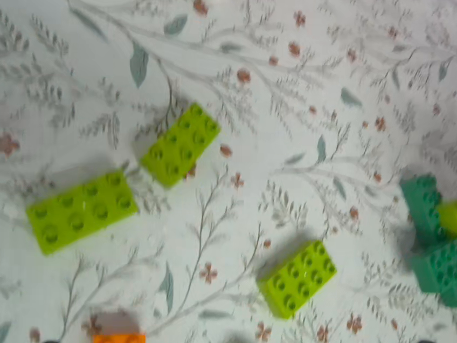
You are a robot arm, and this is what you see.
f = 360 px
Which way should the camera pan to push the base green brick near (x=298, y=278) further from the centre of the view, left or right? left
Suppose a robot drags the base green brick near (x=298, y=278) a little to the right. Relative to the image, is that away from the centre or toward the centre? away from the centre
